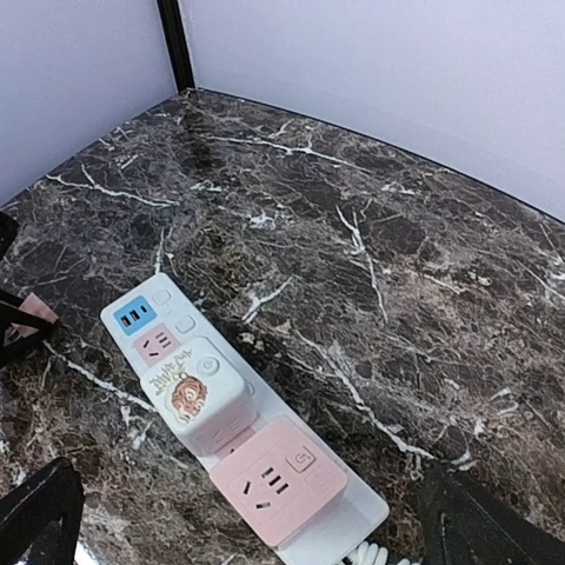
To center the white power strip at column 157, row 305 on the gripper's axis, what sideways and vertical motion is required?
Left 8.9 centimeters / down 9.0 centimeters.
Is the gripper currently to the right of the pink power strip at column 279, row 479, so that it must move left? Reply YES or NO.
NO.
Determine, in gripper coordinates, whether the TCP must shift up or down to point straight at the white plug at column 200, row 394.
Down.
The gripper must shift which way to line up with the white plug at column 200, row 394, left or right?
Left.
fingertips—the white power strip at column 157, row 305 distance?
29.2 centimeters.
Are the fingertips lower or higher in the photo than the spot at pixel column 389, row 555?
Higher.
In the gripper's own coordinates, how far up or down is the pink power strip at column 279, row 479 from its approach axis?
Down 10.0 centimeters.
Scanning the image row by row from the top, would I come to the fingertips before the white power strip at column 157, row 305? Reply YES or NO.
NO.
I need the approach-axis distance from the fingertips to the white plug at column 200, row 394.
12.8 centimeters.
